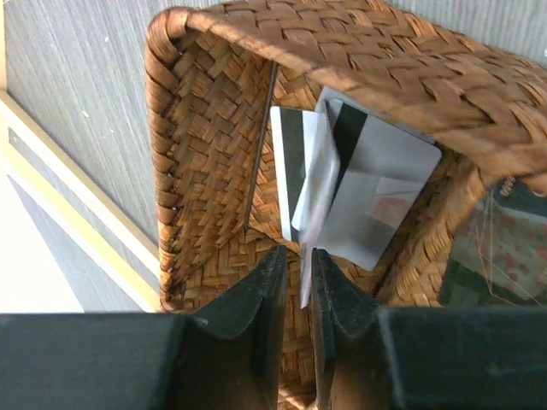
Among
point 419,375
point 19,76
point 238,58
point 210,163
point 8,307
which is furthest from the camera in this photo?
point 8,307

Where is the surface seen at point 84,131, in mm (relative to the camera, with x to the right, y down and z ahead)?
(-148, -58, 302)

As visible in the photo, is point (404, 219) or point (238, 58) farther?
point (404, 219)

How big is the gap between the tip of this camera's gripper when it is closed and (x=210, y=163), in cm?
5.8

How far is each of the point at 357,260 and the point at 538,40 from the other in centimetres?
13.4

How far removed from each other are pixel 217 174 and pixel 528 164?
0.453 ft

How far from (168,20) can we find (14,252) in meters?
0.501

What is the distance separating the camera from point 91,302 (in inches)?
20.50

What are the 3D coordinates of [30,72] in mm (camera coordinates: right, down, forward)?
(-188, -103, 301)

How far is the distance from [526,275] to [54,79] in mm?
329

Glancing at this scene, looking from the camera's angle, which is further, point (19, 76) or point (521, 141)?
point (19, 76)

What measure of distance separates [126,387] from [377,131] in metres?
0.152

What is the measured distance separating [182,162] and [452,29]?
11.3cm

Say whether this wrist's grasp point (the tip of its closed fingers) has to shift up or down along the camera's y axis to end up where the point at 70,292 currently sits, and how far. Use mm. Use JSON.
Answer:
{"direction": "down", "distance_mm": 107}

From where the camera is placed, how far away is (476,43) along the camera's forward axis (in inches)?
4.77

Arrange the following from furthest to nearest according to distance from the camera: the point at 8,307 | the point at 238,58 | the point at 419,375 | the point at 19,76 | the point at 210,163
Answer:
the point at 8,307
the point at 19,76
the point at 210,163
the point at 238,58
the point at 419,375

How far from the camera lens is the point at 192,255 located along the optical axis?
0.201 meters

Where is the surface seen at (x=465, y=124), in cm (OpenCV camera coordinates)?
(3.9, -1.7, 7.2)

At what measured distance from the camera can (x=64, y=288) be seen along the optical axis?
0.549 metres

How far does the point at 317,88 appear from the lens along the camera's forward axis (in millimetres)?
169

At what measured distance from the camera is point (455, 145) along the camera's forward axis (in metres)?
0.072

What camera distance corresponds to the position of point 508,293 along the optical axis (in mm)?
164

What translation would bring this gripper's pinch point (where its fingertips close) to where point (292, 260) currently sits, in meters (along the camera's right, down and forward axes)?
(0.003, 0.016, 0.081)

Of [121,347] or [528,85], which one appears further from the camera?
[528,85]

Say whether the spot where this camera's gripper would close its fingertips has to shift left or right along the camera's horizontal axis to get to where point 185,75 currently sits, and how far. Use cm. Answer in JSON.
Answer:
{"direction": "left", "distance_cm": 3.9}

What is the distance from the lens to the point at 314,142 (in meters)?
0.183

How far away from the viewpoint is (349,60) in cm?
8.8
